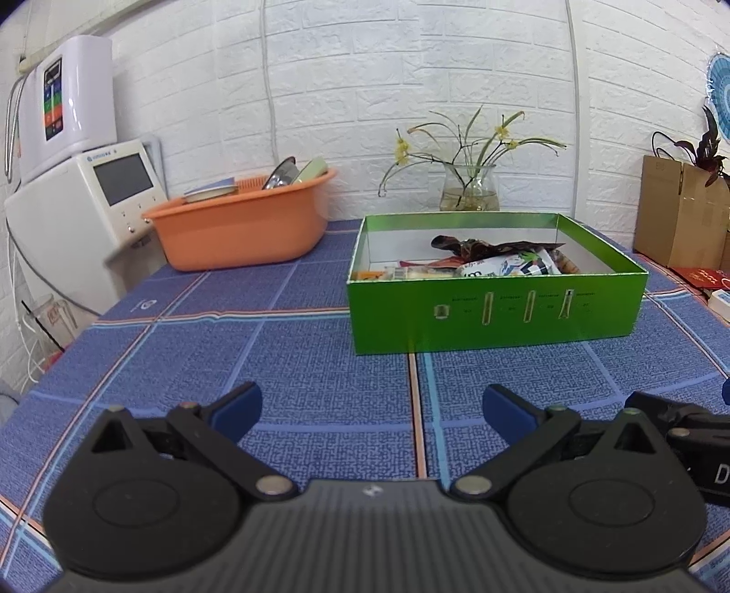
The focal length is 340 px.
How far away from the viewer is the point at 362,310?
268 millimetres

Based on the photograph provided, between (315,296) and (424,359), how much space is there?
0.558ft

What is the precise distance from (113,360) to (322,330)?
0.822ft

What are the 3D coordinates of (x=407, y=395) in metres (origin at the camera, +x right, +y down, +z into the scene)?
(0.023, 0.068, 0.244)

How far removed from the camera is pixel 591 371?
24.1 cm

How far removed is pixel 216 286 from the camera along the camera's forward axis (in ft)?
1.492

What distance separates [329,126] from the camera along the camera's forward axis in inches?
24.45

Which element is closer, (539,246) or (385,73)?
(539,246)

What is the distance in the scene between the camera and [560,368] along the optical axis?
251 millimetres

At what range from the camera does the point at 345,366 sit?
0.279 meters

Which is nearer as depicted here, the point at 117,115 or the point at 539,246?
the point at 539,246

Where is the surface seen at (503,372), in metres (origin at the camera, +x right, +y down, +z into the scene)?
(0.102, 0.055, 0.256)

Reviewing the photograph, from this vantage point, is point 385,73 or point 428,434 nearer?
point 428,434

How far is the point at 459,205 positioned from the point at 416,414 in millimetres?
436

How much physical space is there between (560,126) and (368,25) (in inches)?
18.02

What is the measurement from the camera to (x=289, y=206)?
1.479 ft

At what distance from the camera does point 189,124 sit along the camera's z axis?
60.4cm

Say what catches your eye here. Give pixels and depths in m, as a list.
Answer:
- green box (497,315): 0.265 m
